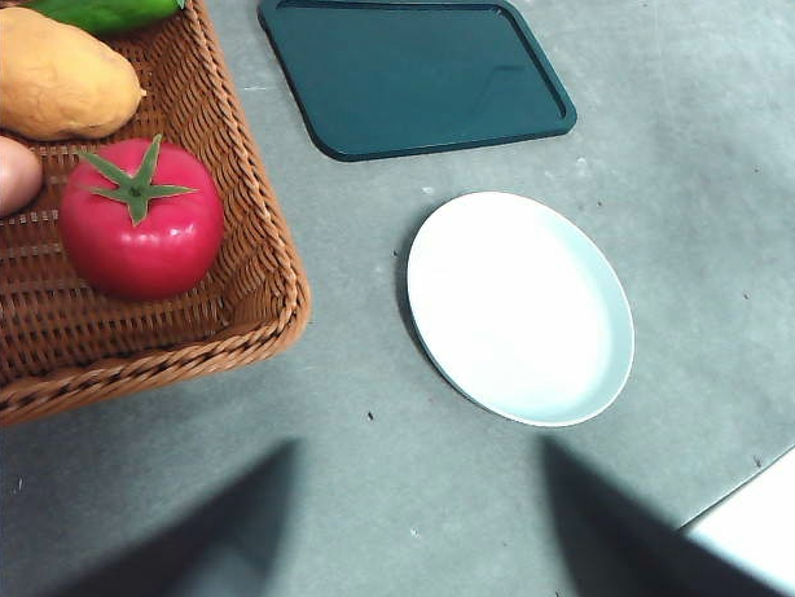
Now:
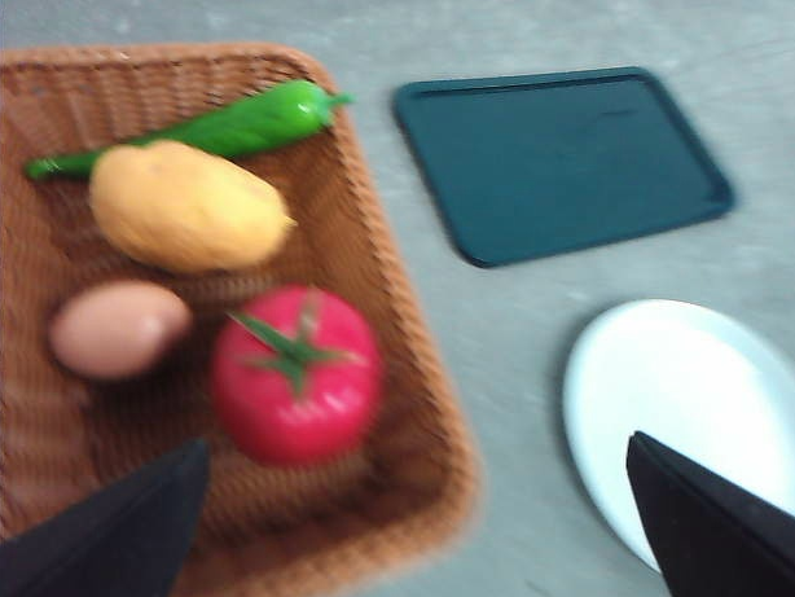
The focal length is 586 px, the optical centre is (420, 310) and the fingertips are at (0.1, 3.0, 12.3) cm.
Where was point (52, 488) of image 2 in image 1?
out of view
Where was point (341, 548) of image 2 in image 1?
[181, 353]
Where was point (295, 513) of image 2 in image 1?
[147, 346]
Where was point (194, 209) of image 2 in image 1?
[46, 68]
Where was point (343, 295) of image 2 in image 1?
[195, 157]
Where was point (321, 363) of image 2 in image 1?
[161, 198]
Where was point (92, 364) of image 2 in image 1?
out of view
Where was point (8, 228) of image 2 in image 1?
out of view
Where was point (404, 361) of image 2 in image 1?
[251, 215]
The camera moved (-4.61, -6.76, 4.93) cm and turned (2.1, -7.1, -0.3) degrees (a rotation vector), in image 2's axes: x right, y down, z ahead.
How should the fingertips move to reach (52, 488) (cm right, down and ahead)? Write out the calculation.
Match in image 1: out of view, so can't triangulate
Estimated depth: about 25.0 cm
Right of the camera = (x - centre x) * depth / focal length = (52 - 420) * 25.0 / 586 = -15.7 cm
Down from the camera = (y - centre y) * depth / focal length = (488 - 310) * 25.0 / 586 = 7.6 cm
Offset = (right, down, depth) - fingertips = (-15.7, 7.6, 25.0) - (0.1, 3.0, 12.3) = (-15.8, 4.6, 12.7) cm
Between the fingers? no
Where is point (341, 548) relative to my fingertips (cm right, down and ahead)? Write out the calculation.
Match in image 1: (181, 353)
Lens distortion: small
Corrected for the turn = (181, 353) rotated by (-2.1, 7.1, 0.3) degrees = (261, 371)
Shift in y = 371 - 548 = -177 px
Pixels from centre = 371 - 310 = 61 px
Depth = (focal length * move down - pixels from centre * move ahead) / shift = (586 * (-6.76) - 61 * 4.93) / (-177) = (-3961.36 - 300.73) / (-177) = -4262.09 / (-177) = 24.1 cm
Right of the camera = (x - centre x) * depth / focal length = (341 - 420) * 24.1 / 586 = -3.2 cm
Down from the camera = (y - centre y) * depth / focal length = (548 - 310) * 24.1 / 586 = 9.8 cm
Offset = (right, down, depth) - fingertips = (-3.2, 9.8, 24.1) - (0.1, 3.0, 12.3) = (-3.3, 6.8, 11.8) cm
Between the fingers? no
